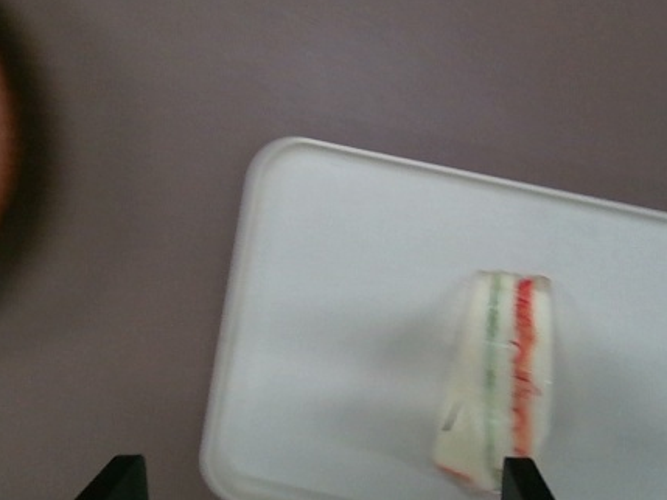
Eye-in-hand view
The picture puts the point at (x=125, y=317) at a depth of 44 centimeters.
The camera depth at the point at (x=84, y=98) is 43 centimeters.
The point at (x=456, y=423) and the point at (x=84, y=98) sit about 34 centimeters from each other.
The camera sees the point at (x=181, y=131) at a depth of 42 centimeters.
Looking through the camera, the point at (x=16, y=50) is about 44 centimeters away.
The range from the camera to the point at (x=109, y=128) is 43 centimeters.
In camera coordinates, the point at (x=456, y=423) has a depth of 41 centimeters.
